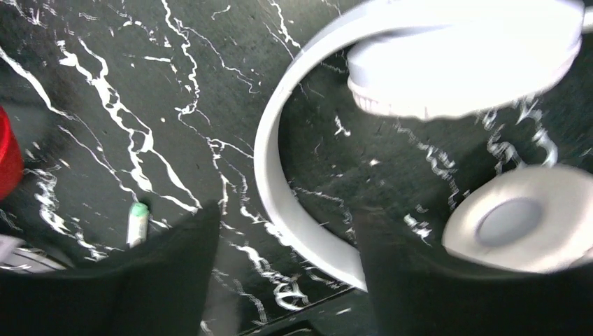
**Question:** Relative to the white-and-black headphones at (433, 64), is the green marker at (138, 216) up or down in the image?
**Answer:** down

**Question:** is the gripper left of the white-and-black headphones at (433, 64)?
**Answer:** yes

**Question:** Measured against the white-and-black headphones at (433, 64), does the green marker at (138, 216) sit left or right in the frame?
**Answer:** left

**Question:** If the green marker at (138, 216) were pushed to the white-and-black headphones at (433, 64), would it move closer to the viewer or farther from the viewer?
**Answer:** closer

